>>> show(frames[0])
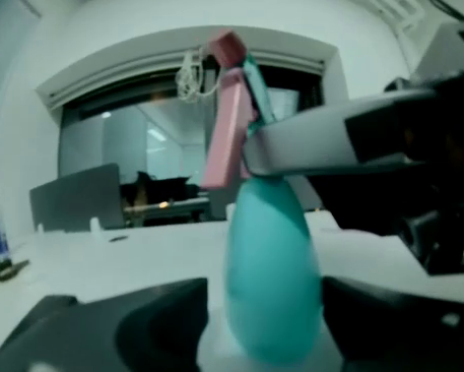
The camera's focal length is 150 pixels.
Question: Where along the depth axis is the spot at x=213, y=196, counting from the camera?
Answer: about 51.4 centimetres

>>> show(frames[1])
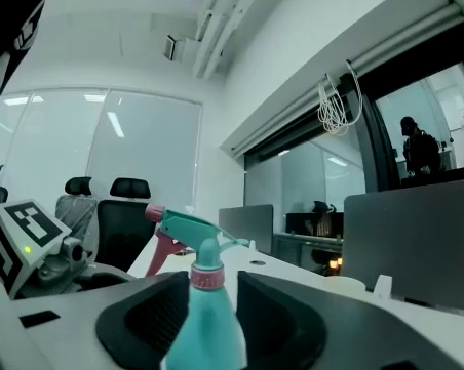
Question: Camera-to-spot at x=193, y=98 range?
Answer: about 176.1 centimetres

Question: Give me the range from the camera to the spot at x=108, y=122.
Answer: about 131.2 centimetres

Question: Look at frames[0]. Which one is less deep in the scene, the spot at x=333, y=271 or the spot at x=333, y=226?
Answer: the spot at x=333, y=271

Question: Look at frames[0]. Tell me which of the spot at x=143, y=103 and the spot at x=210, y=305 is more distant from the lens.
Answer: the spot at x=143, y=103

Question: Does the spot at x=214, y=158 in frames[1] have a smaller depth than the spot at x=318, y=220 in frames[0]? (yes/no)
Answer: no

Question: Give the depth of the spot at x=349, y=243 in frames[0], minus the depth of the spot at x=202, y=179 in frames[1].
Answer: -145.0 centimetres

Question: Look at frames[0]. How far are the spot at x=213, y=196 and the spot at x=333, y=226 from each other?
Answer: about 37.7 centimetres

